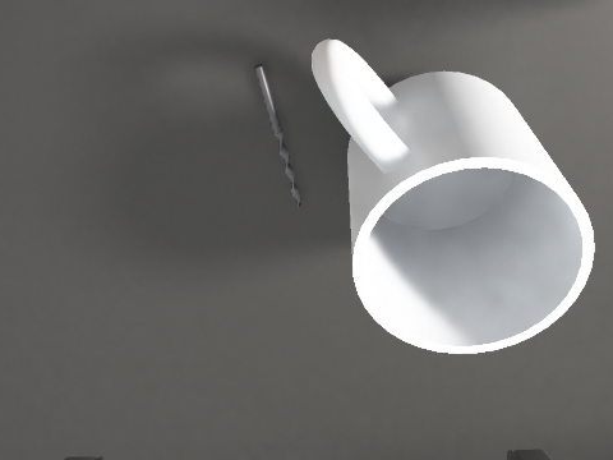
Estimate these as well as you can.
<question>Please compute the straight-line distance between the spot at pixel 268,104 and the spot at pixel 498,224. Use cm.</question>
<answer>10</answer>
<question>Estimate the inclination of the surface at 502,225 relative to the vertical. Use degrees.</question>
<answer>0</answer>
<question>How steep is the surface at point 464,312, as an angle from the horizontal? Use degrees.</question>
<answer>90</answer>
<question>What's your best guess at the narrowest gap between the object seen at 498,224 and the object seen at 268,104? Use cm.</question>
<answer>2</answer>
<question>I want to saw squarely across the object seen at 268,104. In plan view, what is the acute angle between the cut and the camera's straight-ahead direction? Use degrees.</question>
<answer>76</answer>
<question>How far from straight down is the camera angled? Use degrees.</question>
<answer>30</answer>
